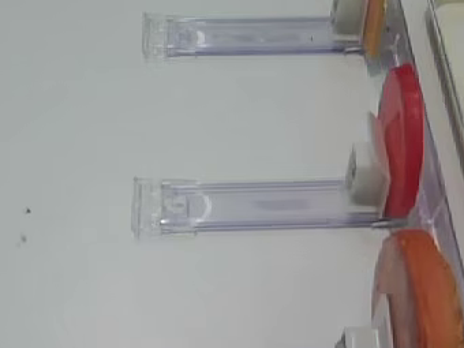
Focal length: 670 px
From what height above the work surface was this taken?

About 32.2 centimetres.

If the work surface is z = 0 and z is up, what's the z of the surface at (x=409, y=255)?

About 9.4 centimetres.

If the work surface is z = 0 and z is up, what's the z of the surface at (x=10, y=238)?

About 0.0 centimetres.

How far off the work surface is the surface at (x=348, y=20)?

About 2.0 centimetres.

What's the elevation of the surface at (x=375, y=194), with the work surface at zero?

About 2.3 centimetres.

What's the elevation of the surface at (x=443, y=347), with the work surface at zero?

About 9.3 centimetres.

